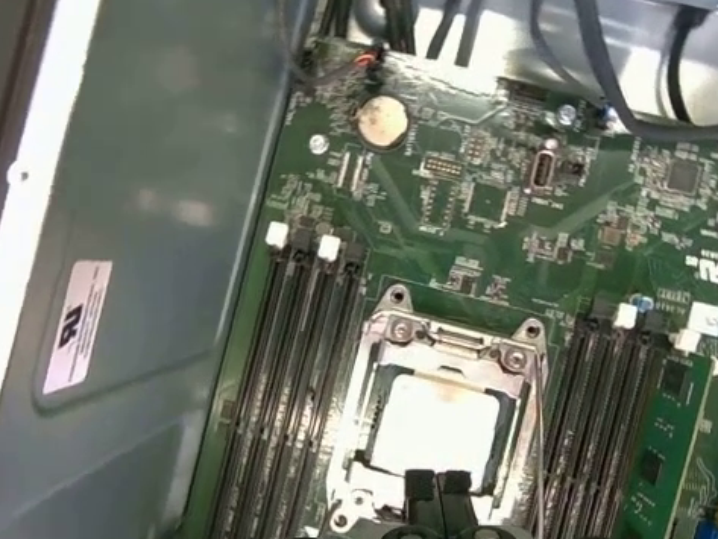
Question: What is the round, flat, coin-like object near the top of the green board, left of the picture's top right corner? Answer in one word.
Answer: Battery

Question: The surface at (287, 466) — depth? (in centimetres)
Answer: Looks like 24.6cm.

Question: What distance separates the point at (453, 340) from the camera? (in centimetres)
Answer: The camera is 23.5cm from the point at (453, 340).

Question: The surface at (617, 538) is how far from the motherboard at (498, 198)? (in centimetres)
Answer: I'd say 14.0cm.

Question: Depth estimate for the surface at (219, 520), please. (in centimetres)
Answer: Approximately 24.8cm.

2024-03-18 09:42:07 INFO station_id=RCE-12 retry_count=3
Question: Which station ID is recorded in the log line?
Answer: RCE-12

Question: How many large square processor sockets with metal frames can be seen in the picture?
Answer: Just one

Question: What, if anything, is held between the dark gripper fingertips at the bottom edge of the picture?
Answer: Nothing visible

